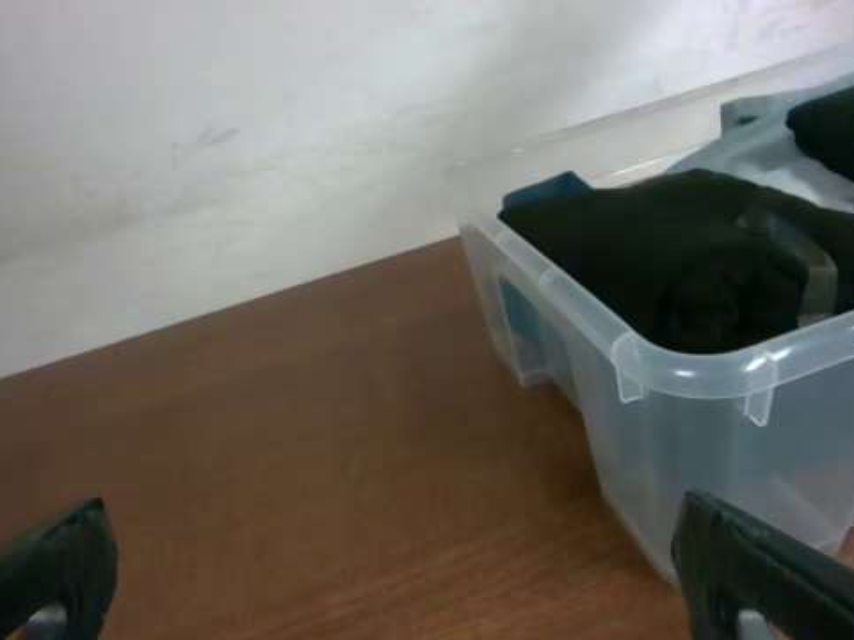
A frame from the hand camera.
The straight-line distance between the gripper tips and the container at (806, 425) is 17 cm.
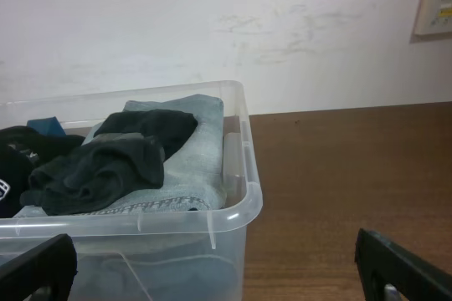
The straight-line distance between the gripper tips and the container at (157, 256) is 12 cm.
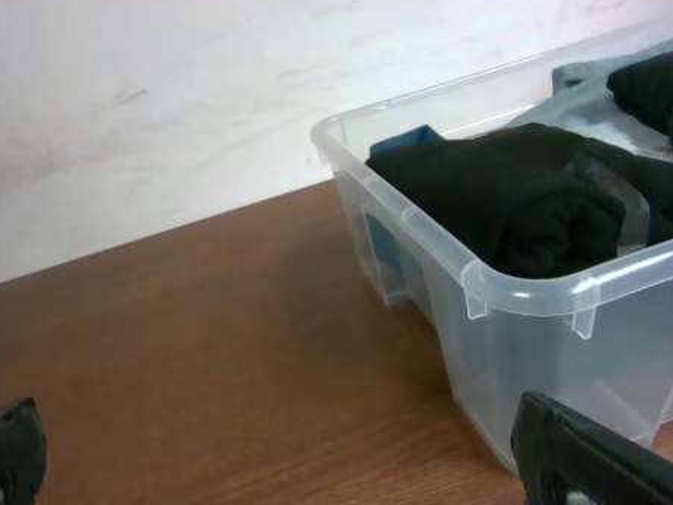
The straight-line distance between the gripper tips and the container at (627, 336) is 18 cm.
